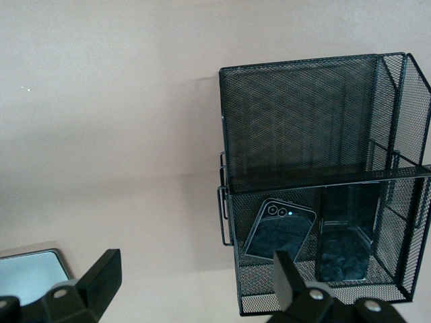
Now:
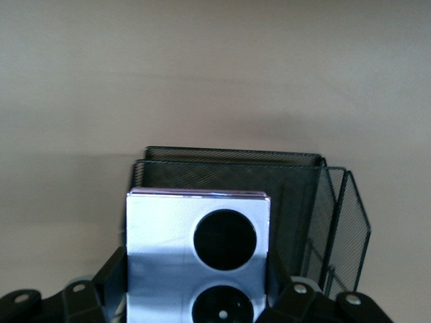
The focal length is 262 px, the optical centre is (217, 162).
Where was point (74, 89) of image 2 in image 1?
[157, 28]
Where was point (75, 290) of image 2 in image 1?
on the gripper
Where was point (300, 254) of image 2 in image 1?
[363, 153]
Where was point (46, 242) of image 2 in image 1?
[150, 162]
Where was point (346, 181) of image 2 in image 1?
[406, 64]
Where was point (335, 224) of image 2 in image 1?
[397, 108]
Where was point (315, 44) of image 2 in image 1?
out of view
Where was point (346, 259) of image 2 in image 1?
[411, 134]
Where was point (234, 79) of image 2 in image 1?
out of view
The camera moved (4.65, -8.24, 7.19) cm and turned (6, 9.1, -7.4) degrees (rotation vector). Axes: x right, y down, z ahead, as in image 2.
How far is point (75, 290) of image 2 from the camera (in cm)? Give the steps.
In image 1: it moves with the camera, so can't triangulate
Estimated depth ≈ 10.6 cm
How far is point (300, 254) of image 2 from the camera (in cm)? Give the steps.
In image 1: (363, 153)
Lens distortion: small
Corrected for the turn = (363, 153) rotated by (-6, -9.1, 7.4) degrees = (311, 195)
Parallax in y = 195 - 254 = -59 px
Pixels from centre = 195 - 162 = 33 px
Depth = (focal length * move down - pixels from centre * move ahead) / parallax = (262 * (-8.24) - 33 * 7.19) / (-59) = (-2158.88 - 237.27) / (-59) = -2396.15 / (-59) = 40.6 cm
